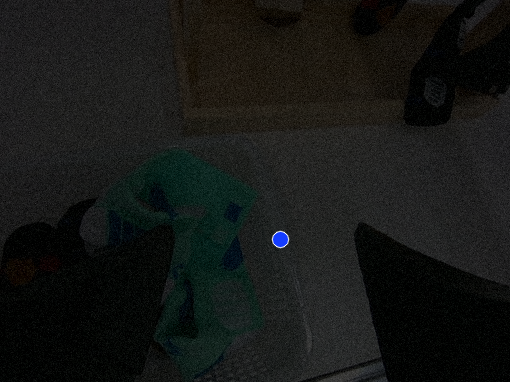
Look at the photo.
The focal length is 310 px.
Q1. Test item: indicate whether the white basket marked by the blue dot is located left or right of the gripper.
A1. Right

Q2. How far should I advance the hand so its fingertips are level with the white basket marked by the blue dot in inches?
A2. Roughly 3.8in

